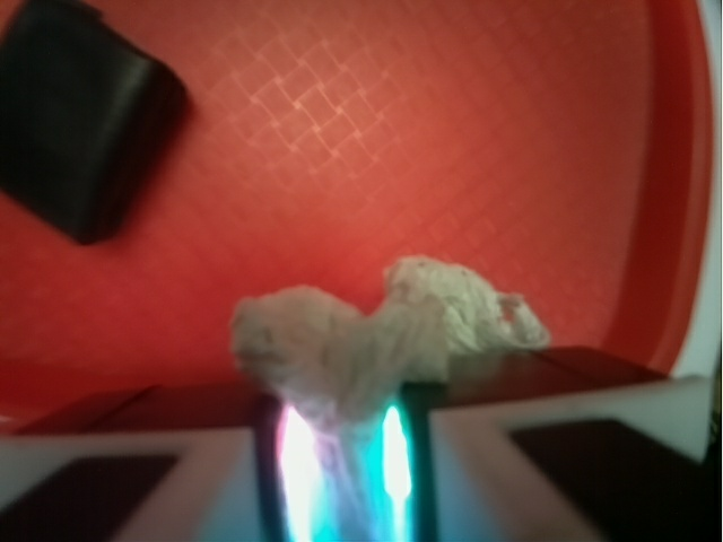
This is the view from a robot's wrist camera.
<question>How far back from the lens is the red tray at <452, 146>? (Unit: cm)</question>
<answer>11.0 centimeters</answer>
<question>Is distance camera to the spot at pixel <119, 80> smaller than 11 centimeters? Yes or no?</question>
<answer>yes</answer>
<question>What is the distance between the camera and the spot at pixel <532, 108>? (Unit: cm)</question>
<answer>11.1 centimeters</answer>
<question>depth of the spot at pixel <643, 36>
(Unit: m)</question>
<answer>0.111 meters</answer>
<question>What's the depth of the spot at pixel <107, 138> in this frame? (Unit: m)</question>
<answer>0.080 meters</answer>
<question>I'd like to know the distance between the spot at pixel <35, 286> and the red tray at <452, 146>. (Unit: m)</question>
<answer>0.130 meters</answer>
